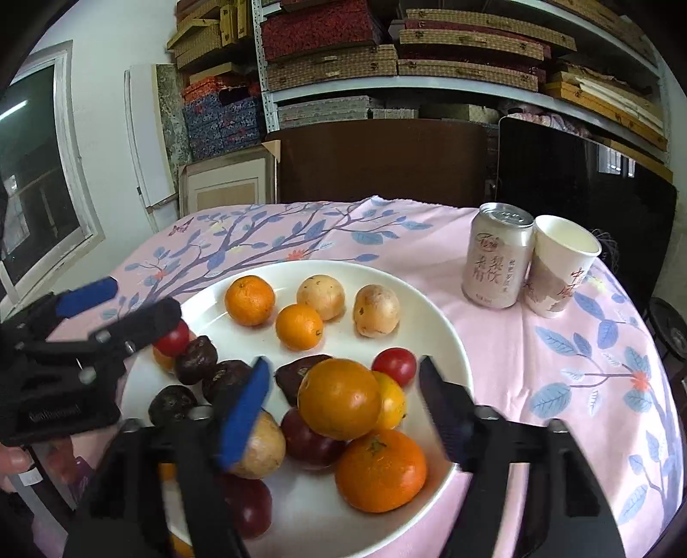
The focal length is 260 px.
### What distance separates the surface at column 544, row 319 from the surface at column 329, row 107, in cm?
106.6 centimeters

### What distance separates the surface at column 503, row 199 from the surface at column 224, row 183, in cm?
119.1 centimeters

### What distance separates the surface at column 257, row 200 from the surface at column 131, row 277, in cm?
81.1 centimeters

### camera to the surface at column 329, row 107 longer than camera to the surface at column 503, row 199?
yep

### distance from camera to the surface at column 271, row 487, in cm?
12.3 centimeters

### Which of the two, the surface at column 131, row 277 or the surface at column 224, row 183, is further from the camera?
the surface at column 224, row 183

